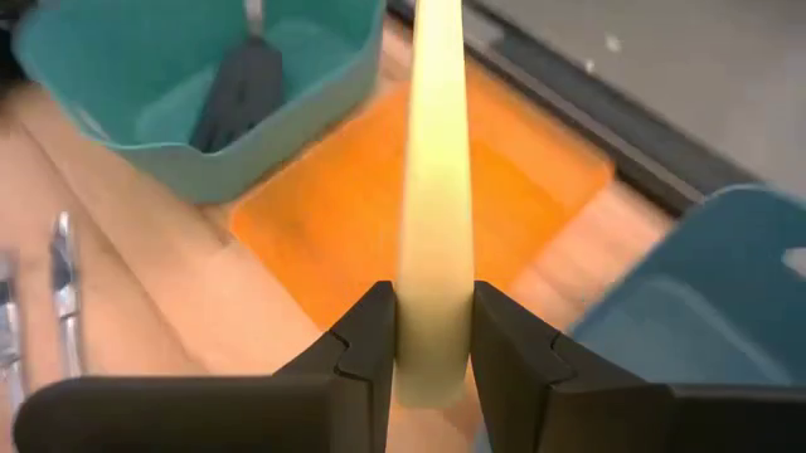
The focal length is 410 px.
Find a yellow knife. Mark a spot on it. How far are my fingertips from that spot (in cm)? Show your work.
Where the fingertips would meet: pixel (439, 298), depth ≈ 10.9 cm
Yellow knife: pixel (436, 189), depth ≈ 10.5 cm
Forward = object depth − fingertip depth = 10.5 − 10.9 = -0.4 cm
Right of the fingertips ≈ -0.1 cm
Down from the fingertips ≈ -2.9 cm
Straight-line distance = √(forward² + right² + down²) = √((-0.4)² + (-0.1)² + (-2.9)²) = 2.9 cm
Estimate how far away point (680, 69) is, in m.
0.439
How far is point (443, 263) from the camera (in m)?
0.097
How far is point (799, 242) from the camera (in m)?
0.243
